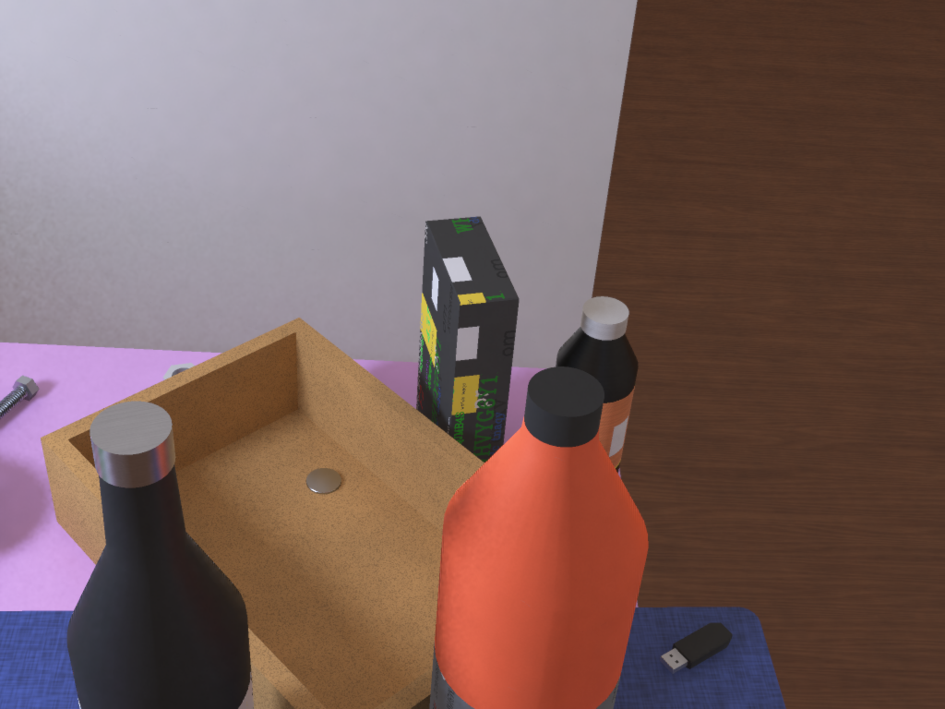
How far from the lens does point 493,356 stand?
80.8cm

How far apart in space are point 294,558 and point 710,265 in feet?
5.781

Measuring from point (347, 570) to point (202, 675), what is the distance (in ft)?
0.969

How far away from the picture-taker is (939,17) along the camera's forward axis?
11.392 ft

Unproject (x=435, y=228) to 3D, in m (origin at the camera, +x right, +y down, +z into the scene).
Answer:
(-0.024, -0.082, 0.837)

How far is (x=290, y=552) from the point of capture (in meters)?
0.833

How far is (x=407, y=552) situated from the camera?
2.754ft

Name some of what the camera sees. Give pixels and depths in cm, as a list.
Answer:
- plug (697, 647): 78.7 cm
- bottle (540, 564): 51.0 cm

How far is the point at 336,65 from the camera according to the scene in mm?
1041

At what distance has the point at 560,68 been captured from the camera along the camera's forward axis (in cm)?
104.4

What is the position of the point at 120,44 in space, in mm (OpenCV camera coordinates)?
(-283, -249, 1030)

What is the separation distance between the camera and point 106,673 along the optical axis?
20.61 inches

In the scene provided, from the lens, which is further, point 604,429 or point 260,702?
point 604,429

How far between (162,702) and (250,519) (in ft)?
1.077

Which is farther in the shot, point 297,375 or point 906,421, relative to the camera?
point 906,421

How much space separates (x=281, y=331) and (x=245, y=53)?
27.1cm

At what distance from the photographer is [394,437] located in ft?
2.796

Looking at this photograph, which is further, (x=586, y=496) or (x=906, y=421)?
(x=906, y=421)
